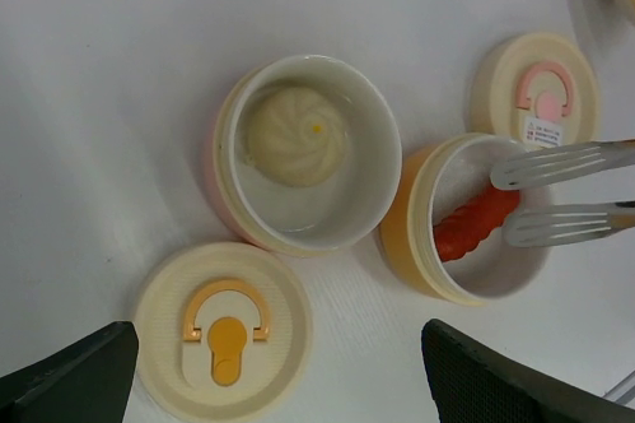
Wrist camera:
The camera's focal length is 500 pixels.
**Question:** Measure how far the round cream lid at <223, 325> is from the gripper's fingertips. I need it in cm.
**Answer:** 15.7 cm

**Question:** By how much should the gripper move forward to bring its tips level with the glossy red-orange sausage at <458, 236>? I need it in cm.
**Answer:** 14.6 cm

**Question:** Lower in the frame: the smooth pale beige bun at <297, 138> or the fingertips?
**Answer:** the fingertips

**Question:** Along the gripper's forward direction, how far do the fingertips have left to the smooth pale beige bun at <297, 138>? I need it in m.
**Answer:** 0.153 m

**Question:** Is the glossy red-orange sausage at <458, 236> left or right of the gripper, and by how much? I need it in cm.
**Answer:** 12.1 cm right

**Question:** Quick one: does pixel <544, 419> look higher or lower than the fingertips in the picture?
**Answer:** lower

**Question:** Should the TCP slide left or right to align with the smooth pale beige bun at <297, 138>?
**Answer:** right

